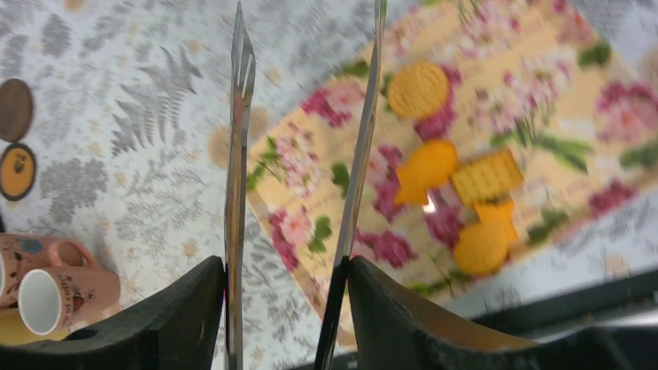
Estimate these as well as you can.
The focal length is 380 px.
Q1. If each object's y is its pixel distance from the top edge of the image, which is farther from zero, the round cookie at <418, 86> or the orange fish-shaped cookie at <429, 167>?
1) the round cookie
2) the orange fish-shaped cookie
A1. 2) the orange fish-shaped cookie

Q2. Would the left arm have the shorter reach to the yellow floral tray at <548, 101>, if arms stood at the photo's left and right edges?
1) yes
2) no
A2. 2) no

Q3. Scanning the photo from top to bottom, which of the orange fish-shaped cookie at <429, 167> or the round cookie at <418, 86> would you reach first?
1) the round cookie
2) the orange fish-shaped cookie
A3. 1) the round cookie

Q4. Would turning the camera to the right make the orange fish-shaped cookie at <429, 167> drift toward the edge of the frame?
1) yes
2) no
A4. 2) no

